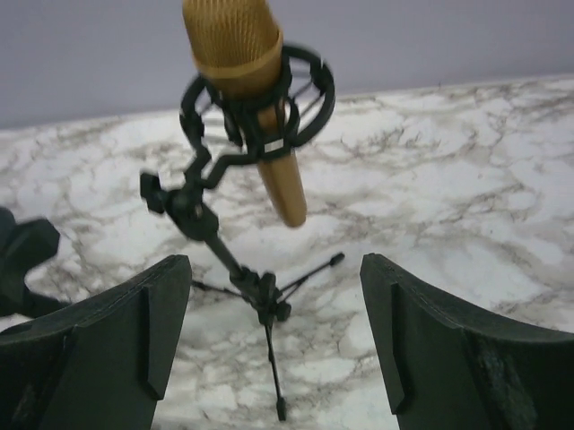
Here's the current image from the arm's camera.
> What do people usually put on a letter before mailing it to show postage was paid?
A postage stamp
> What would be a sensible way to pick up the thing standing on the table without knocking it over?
Grip the stand's stem and lift gently
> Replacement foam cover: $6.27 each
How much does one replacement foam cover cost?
$6.27
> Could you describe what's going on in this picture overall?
A microphone with an orange-brown upper part sits in a black round holder on a small black tripod. It stands on a white surface with grey marble-like veins, in front of a plain pale wall. Dark gripper fingers reach in from the bottom of the view.
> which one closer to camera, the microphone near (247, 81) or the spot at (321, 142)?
the microphone near (247, 81)
